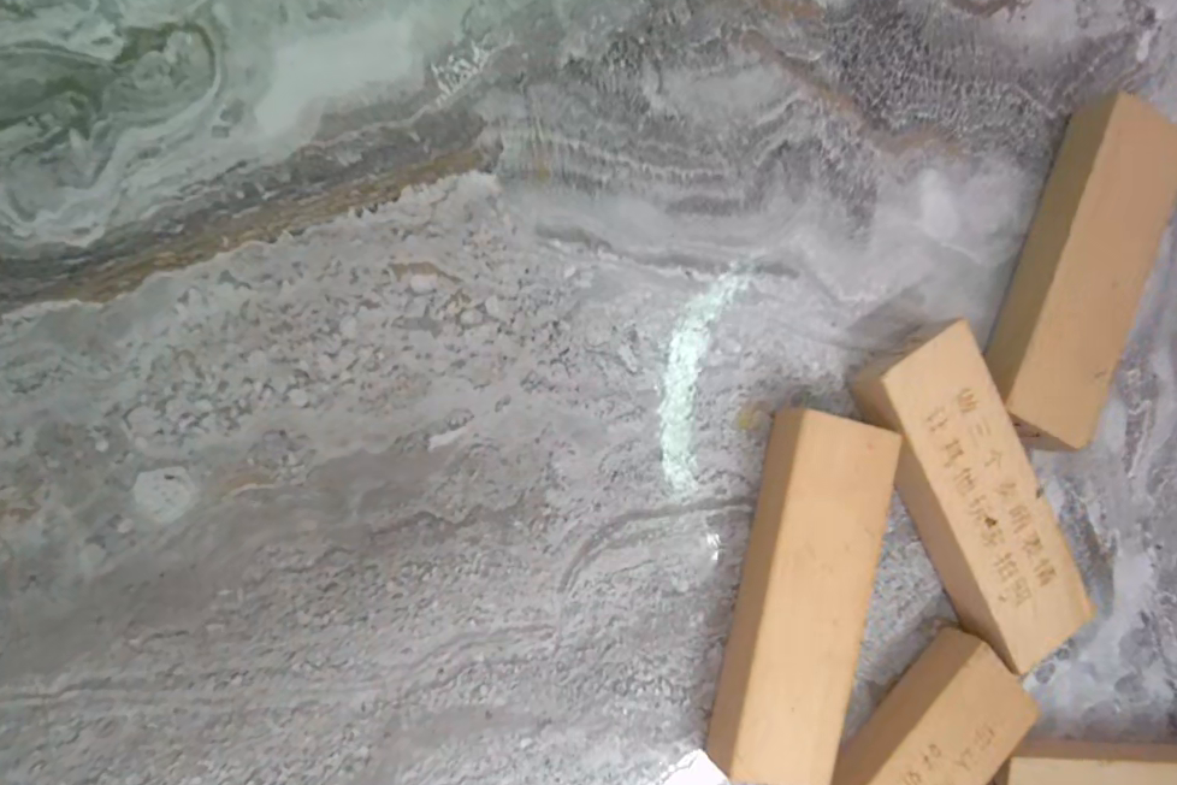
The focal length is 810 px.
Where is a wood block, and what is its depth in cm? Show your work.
Position in the image: (826, 495)
Opposite edges: (740, 588), (867, 615)
Size in the image = √((867 − 740)² + (615 − 588)²) = 130 px
Real size ≈ 2.8 cm
Distance from the camera = focal length × real size / size in the image = 810 × 2.8 / 130 = 17.4 cm
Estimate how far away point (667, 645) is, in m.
0.18
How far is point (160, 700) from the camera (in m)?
0.15
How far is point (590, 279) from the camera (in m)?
0.17
